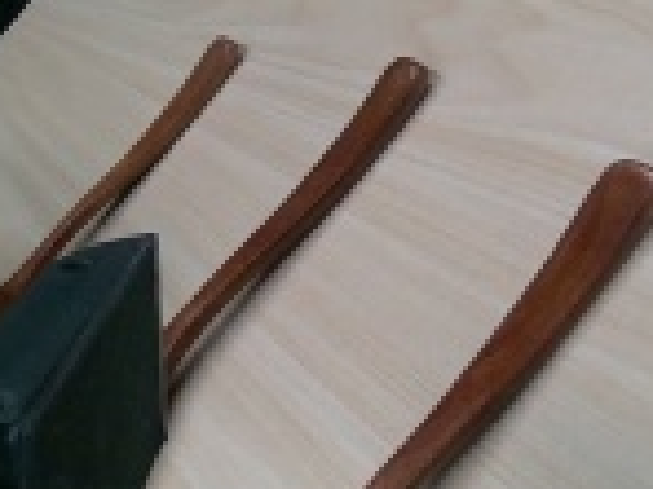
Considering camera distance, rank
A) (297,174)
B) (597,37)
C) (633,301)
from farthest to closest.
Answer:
(297,174), (597,37), (633,301)

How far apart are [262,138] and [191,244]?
41mm

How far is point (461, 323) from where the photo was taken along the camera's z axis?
0.698 ft

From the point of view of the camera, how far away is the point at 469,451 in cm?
19.3

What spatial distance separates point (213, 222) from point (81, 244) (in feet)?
0.231

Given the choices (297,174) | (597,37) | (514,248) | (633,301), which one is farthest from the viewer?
(297,174)

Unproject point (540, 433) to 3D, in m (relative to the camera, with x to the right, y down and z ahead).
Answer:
(0.042, 0.037, 0.185)

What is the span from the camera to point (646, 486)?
0.166 meters

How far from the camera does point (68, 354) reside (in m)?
0.078

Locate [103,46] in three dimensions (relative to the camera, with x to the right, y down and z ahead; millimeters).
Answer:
(-101, -91, 438)

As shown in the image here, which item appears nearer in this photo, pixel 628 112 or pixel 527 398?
pixel 527 398

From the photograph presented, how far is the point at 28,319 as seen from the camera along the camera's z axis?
0.084m

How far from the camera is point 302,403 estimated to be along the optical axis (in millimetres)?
230

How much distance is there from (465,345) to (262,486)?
58 mm

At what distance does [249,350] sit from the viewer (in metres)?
0.254

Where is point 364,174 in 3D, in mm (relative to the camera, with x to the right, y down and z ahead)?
(11, -20, 264)

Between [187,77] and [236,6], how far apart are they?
0.035 m

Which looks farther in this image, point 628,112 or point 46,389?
point 628,112

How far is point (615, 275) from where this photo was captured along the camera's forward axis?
0.194m

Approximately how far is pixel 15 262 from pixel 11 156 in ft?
0.265

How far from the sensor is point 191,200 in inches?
12.36

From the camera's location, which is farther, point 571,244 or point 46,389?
point 571,244
